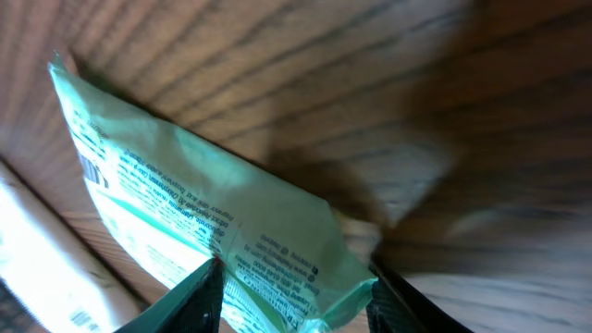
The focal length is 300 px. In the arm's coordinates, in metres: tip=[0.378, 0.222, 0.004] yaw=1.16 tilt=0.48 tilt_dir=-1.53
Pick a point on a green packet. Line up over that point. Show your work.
Green packet: pixel (191, 206)
Going straight down, the gripper lands at: (292, 275)
Offset right in the image ≈ -0.037 m
Offset up in the image ≈ 0.013 m
Image right, in the arm's axes = (cos(yaw), sin(yaw)) = (cos(1.16), sin(1.16)) = (0.399, 0.917)
Image up, in the arm's axes = (-sin(yaw), cos(yaw)) = (-0.917, 0.399)
Move = offset right × image right + offset up × image up = -0.037 × (0.399, 0.917) + 0.013 × (-0.917, 0.399) = (-0.027, -0.029) m
Goal = tip + move = (0.378, 0.222) + (-0.027, -0.029) = (0.351, 0.193) m
Distance to move = √((-0.027)² + (-0.029)²) = 0.040 m
Already lined up (within 0.02 m)? 0.040 ≥ 0.02, so no
